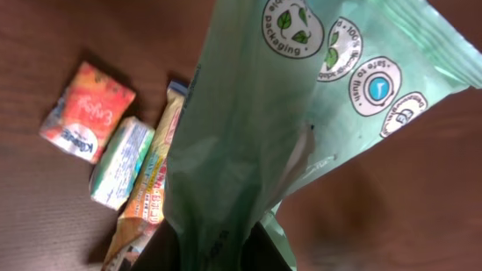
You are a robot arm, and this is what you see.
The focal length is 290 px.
Along its longest axis, how long is the orange packet @ [94, 102]? A rough figure will do. Spell it out.
Seven centimetres
Can I get the width of the orange packet @ [94, 102]? A rough figure will do. Spell it out.
Five centimetres
